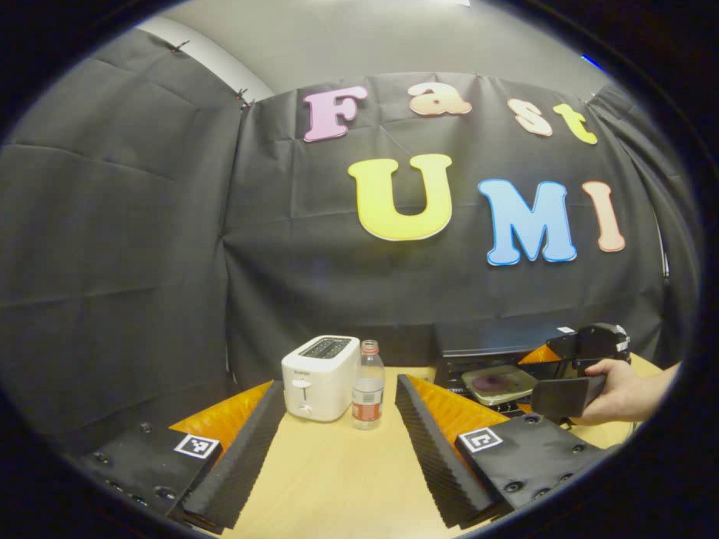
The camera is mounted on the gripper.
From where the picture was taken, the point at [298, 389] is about 46.4 cm away.
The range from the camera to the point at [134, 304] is 45.0 cm.
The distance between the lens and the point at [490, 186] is 71.8 cm.
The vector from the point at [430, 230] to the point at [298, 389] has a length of 62.9 cm.
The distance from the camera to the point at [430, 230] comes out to 75.0 cm.
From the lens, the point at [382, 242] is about 78.3 cm away.
